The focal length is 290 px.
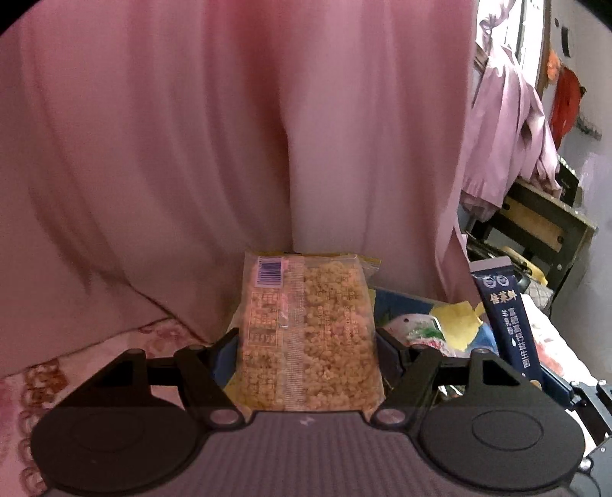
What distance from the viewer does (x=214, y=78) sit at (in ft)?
0.823

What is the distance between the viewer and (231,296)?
337mm

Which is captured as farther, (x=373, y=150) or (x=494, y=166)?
(x=494, y=166)

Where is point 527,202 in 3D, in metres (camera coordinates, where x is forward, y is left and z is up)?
(0.654, -0.661, 0.195)

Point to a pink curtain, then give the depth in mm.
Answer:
(229,133), 294 mm

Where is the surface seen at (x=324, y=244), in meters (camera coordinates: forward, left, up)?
(0.384, -0.022, 0.030)

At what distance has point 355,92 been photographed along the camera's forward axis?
0.268 metres

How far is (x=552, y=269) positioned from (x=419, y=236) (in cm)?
56.4

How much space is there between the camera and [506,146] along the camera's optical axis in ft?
1.825

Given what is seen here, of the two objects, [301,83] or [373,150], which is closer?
[301,83]

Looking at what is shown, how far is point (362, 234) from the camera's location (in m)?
0.398

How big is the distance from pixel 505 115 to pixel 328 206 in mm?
609

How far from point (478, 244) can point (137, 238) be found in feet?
2.234

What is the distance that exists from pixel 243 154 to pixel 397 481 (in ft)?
1.100

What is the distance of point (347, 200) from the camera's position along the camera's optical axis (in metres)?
0.355

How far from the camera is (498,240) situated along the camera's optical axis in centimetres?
76.0

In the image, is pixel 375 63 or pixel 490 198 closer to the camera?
pixel 375 63

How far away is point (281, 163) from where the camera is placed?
1.057 feet
